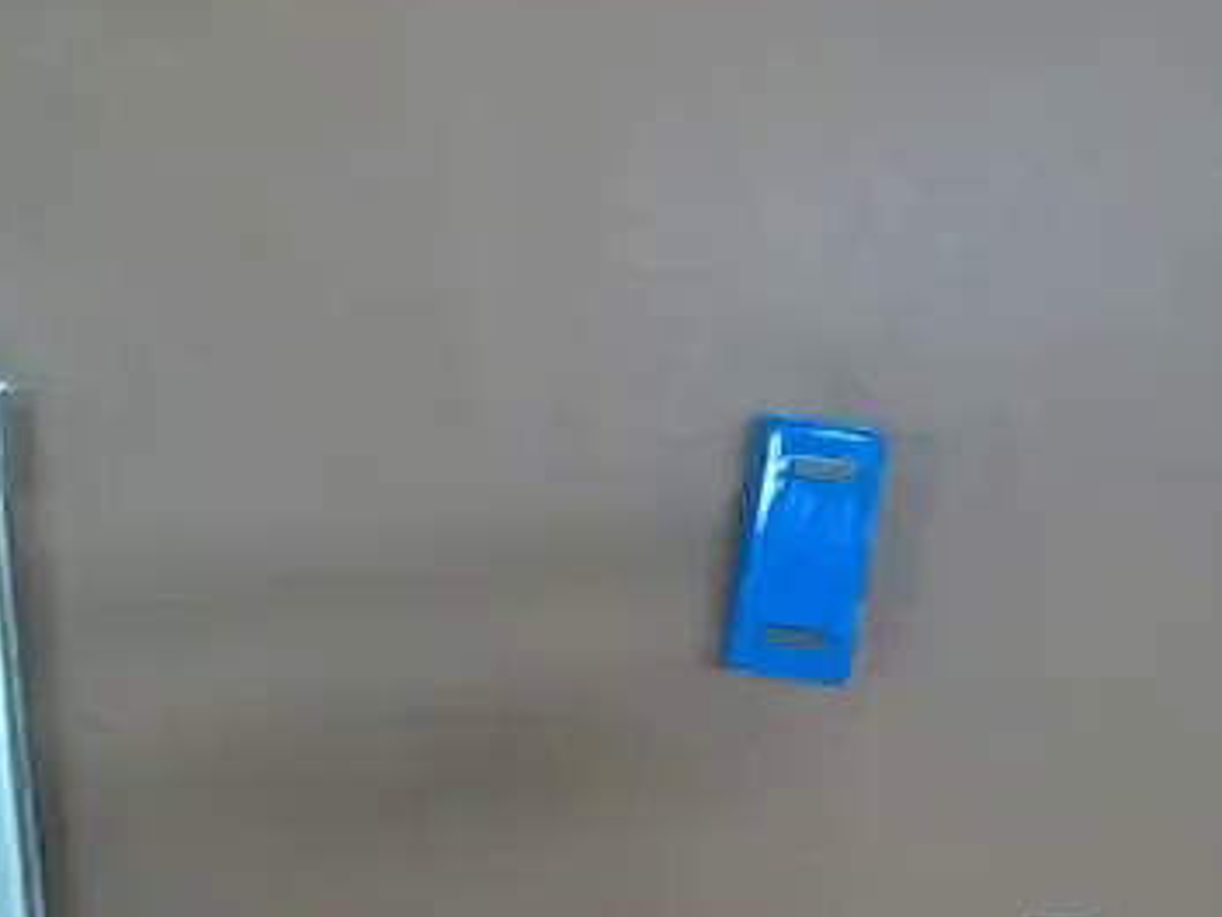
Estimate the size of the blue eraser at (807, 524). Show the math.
Real size ≈ 10.9 cm
Edges: (786, 679), (822, 425)
Apparent size = √((822 - 786)² + (679 - 425)²) = 257 px
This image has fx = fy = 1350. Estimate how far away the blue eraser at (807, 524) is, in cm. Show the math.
Depth = focal length · real size / apparent size = 1350 · 10.9 / 257 = 57.3 cm
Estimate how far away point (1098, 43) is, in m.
0.573
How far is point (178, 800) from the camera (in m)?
0.596
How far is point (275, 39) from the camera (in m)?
0.571
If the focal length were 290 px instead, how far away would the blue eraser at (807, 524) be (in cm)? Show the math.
Depth = focal length · real size / apparent size = 290 · 10.9 / 257 = 12.3 cm
